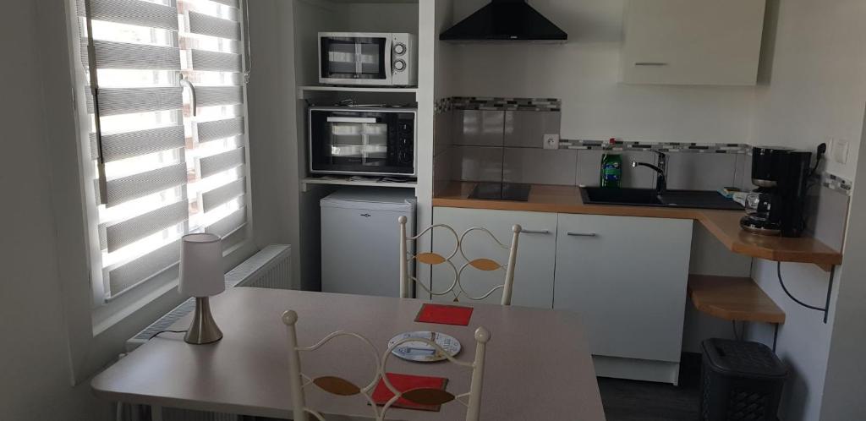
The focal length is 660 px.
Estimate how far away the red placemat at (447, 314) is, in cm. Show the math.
Opposite edges: (417, 312), (471, 317)
Actual size ≈ 17.7 cm
Apparent size = √((471 − 417)² + (317 − 312)²) = 54 px
Distance = focal length × actual size ÷ apparent size = 660 × 17.7 ÷ 54 = 216.3 cm
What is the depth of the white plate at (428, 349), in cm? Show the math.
Opposite edges: (388, 345), (461, 345)
Actual size ≈ 20.9 cm
Apparent size = 461 − 388 = 73 px
Distance = focal length × actual size ÷ apparent size = 660 × 20.9 ÷ 73 = 189.0 cm
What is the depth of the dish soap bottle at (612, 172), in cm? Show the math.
Opposite edges: (612, 153), (610, 187)
Actual size ≈ 18.9 cm
Apparent size = √((612 − 610)² + (187 − 153)²) = 34 px
Distance = focal length × actual size ÷ apparent size = 660 × 18.9 ÷ 34 = 366.9 cm
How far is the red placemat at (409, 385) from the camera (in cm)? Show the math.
Opposite edges: (377, 384), (444, 390)
Actual size ≈ 17.1 cm
Apparent size = √((444 − 377)² + (390 − 384)²) = 67 px
Distance = focal length × actual size ÷ apparent size = 660 × 17.1 ÷ 67 = 168.4 cm
